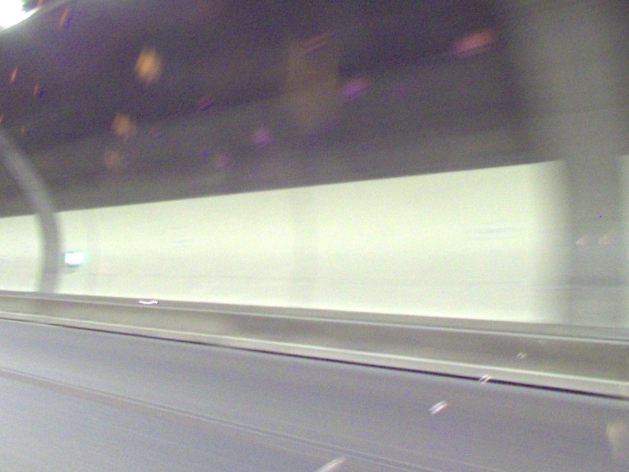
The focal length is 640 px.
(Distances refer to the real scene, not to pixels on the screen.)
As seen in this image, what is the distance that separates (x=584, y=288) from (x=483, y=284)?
77.2 inches

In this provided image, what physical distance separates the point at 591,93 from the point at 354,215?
585 centimetres

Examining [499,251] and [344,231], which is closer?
[499,251]

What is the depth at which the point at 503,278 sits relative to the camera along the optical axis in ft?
42.0

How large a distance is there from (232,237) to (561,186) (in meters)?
9.10

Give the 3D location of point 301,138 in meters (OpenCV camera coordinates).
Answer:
(-0.30, -2.25, 15.30)

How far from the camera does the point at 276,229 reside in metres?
16.9

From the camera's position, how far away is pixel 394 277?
14.5 metres

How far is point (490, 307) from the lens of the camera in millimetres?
12817

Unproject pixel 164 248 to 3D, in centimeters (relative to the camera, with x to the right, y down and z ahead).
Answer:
(-467, 39, 1993)

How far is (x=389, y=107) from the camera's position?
13.5 m

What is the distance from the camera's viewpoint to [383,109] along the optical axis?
13.7m

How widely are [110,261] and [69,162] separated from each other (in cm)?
357

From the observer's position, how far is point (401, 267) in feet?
47.1

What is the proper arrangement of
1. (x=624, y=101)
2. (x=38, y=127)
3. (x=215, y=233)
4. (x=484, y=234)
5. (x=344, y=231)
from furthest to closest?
(x=38, y=127)
(x=215, y=233)
(x=344, y=231)
(x=484, y=234)
(x=624, y=101)

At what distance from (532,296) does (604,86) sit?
3.90 metres

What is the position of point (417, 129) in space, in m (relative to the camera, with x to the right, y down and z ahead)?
(2.16, -2.14, 13.48)

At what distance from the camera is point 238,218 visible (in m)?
17.7

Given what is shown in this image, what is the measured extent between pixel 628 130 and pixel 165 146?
12.1 m

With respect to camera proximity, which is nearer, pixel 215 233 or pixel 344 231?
pixel 344 231

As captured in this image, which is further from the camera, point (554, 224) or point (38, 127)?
point (38, 127)

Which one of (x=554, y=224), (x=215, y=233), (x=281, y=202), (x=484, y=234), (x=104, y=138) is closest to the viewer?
(x=554, y=224)

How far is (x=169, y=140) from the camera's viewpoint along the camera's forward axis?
18.2m
